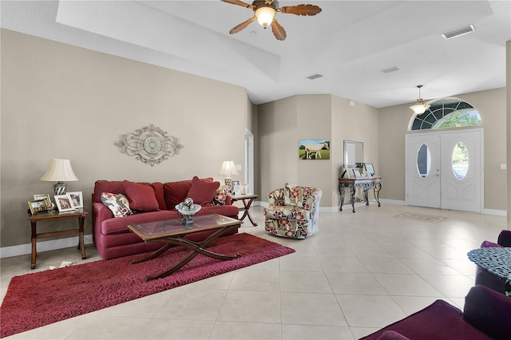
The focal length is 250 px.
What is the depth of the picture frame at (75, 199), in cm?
364.8
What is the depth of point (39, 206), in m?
3.340
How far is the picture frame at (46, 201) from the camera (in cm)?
343.6
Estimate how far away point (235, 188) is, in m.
5.285
